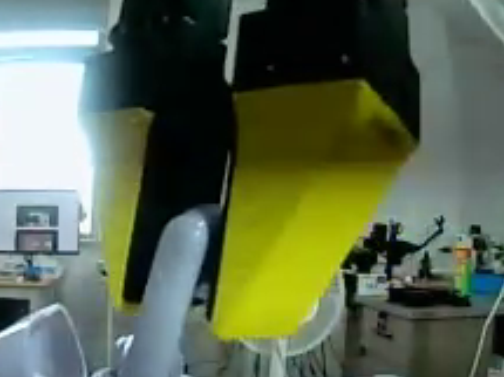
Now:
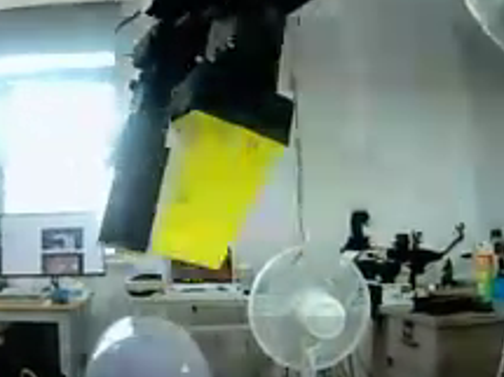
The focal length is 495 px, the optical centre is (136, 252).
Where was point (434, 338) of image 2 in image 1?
[409, 330]
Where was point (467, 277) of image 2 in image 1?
[445, 271]
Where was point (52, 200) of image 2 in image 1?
[28, 177]
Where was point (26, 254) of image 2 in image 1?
[1, 230]
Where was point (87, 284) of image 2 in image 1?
[61, 262]
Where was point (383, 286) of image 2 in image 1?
[358, 276]
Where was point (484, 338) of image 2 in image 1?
[459, 332]
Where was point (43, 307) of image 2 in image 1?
[15, 284]
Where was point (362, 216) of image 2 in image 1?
hidden
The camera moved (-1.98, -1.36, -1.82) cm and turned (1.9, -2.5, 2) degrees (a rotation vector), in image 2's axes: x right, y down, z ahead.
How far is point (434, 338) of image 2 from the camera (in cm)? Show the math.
In image 1: (409, 330)
Lens distortion: too large to triangulate
Estimated depth ~ 138.4 cm
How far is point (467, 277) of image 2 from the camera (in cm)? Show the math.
In image 1: (445, 271)
Lens distortion: too large to triangulate
Estimated depth ~ 232.5 cm
